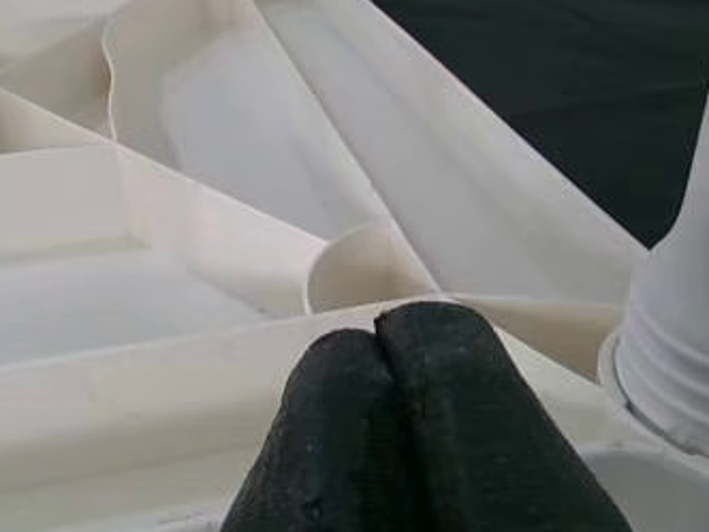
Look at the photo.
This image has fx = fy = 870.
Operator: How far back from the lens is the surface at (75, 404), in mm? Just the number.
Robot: 156
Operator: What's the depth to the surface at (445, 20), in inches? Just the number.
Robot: 20.8
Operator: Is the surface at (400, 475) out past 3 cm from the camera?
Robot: Yes.
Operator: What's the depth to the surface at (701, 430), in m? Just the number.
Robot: 0.149
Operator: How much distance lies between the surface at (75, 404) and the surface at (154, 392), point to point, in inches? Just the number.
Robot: 0.6
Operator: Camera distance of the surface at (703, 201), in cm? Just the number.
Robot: 14.2
